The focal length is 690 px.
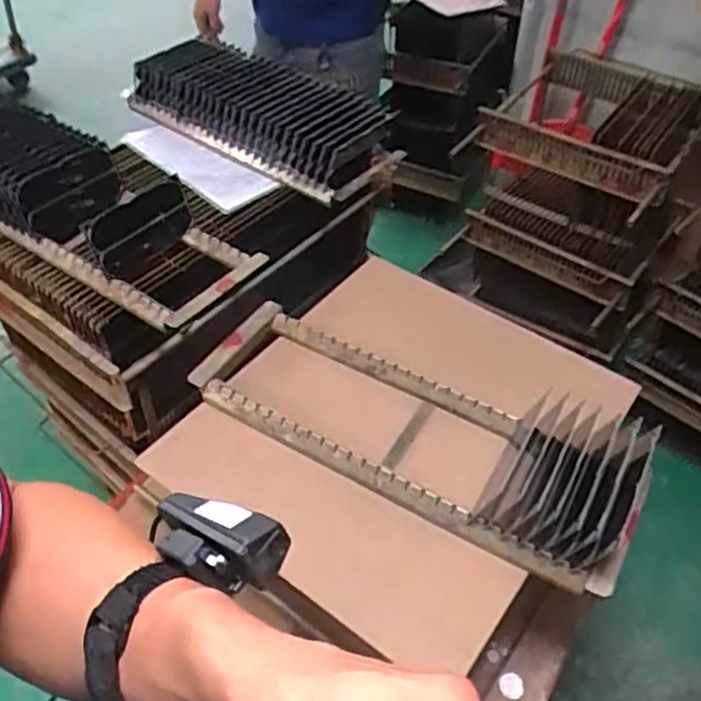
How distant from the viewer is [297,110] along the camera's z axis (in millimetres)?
1091

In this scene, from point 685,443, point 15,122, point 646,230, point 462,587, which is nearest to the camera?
point 462,587

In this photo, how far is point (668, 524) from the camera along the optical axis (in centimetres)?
160.2

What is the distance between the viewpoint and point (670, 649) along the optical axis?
1.44 meters

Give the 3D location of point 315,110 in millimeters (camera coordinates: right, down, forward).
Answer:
(-54, -376, 1086)

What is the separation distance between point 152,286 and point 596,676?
1148mm

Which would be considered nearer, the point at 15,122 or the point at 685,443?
the point at 15,122

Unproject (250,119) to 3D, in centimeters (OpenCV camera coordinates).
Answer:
(-16.0, -37.1, 110.7)

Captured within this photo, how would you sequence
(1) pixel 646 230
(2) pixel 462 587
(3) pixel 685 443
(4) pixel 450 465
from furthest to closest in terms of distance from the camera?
(3) pixel 685 443 > (1) pixel 646 230 > (4) pixel 450 465 > (2) pixel 462 587

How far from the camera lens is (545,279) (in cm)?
165.9

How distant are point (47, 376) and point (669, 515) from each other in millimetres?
1386

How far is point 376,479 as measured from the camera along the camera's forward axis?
0.79 m

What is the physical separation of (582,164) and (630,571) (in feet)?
2.92

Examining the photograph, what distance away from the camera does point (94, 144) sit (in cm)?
98.1

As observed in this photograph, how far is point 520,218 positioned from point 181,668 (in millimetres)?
1489

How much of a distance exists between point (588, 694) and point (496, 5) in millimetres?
1877

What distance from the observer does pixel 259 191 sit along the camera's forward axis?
3.593ft

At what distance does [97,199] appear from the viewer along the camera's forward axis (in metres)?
0.99

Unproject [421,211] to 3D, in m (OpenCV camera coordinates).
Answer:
(0.245, -0.475, 2.365)

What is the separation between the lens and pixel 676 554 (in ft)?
5.14

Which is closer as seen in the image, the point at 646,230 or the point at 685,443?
the point at 646,230

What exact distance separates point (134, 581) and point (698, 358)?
149.6cm
